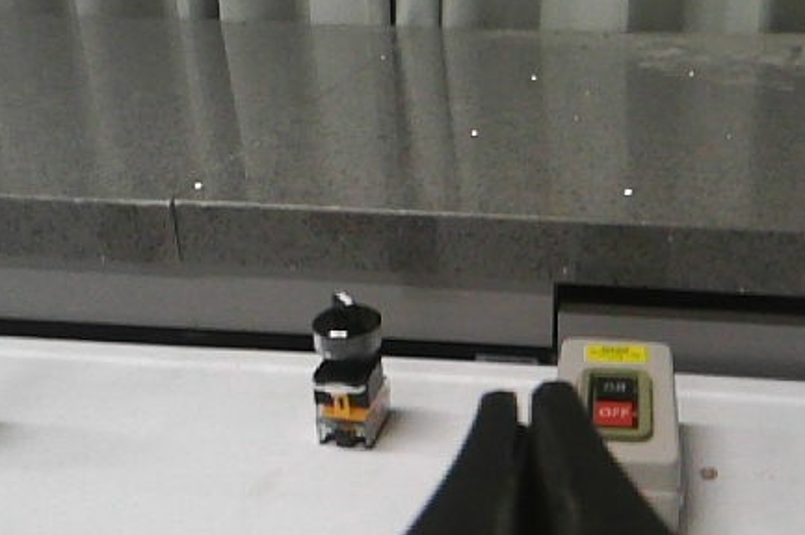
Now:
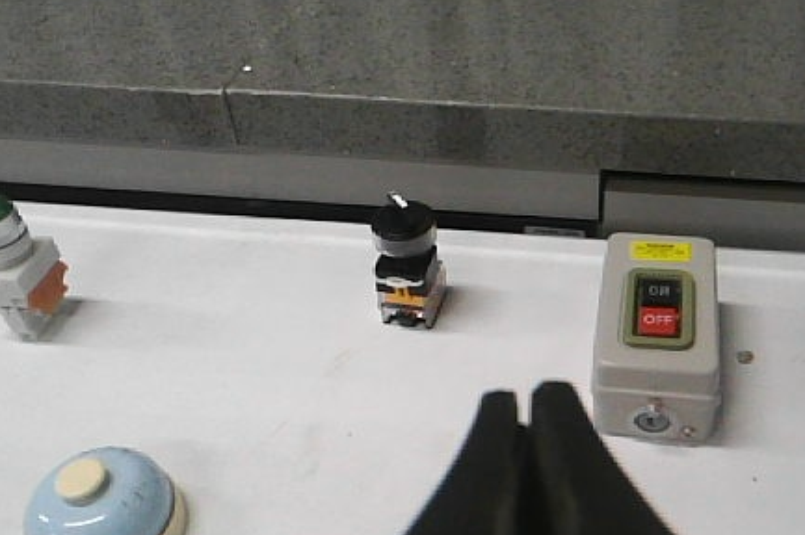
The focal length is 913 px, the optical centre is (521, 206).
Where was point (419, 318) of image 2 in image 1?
[358, 437]
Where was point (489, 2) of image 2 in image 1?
[445, 142]
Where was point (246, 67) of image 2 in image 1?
[197, 184]
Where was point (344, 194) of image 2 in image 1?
[288, 319]
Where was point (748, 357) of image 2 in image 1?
[711, 473]
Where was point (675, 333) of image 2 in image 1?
[633, 424]
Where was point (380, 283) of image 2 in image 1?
[318, 391]
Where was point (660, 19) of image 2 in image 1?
[612, 156]
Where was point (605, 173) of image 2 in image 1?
[558, 290]
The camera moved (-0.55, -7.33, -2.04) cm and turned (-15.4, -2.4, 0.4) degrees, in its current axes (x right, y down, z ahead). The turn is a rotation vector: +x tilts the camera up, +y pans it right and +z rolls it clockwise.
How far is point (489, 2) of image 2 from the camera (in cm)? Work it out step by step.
In image 1: (445, 142)
Lens distortion: small
With the camera's turn undone = (445, 142) rotated by (15.4, 2.4, -0.4) degrees = (479, -115)
Disparity in y = -115 − 2 = -117 px
Pixels from centre = -115 − 206 = -321 px
Depth = (focal length × move down − pixels from centre × move ahead) / disparity = (913 × (-7.33) − (-321) × (-2.04)) / (-117) = (-6692.29 − 654.84) / (-117) = -7347.13 / (-117) = 62.8 cm
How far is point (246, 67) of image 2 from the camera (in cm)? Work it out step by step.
In image 1: (197, 184)
Lens distortion: small
With the camera's turn undone = (197, 184) rotated by (15.4, 2.4, -0.4) degrees = (226, -65)
Disparity in y = -65 − 67 = -132 px
Pixels from centre = -65 − 206 = -271 px
Depth = (focal length × move down − pixels from centre × move ahead) / disparity = (913 × (-7.33) − (-271) × (-2.04)) / (-132) = (-6692.29 − 552.84) / (-132) = -7245.13 / (-132) = 54.9 cm
